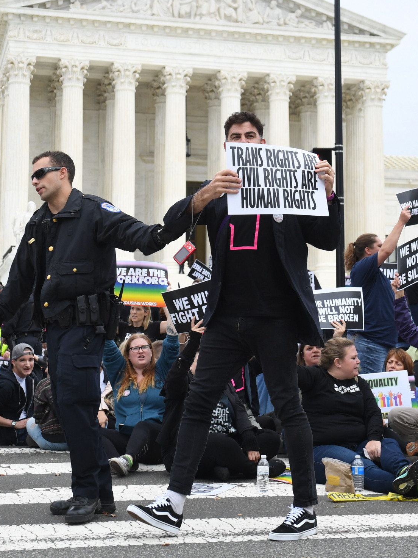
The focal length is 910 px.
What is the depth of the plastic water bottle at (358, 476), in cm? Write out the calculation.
Edges: (357, 454), (358, 493)
True span ≈ 31.8 cm
Span in the image = √((358 − 357)² + (493 − 454)²) = 39 px
Depth = focal length × true span / span in the image = 910 × 31.8 / 39 = 742.0 cm
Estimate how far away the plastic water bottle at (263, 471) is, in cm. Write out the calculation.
Edges: (263, 454), (262, 493)
True span ≈ 30.1 cm
Span in the image = √((263 − 262)² + (493 − 454)²) = 39 px
Depth = focal length × true span / span in the image = 910 × 30.1 / 39 = 702.3 cm
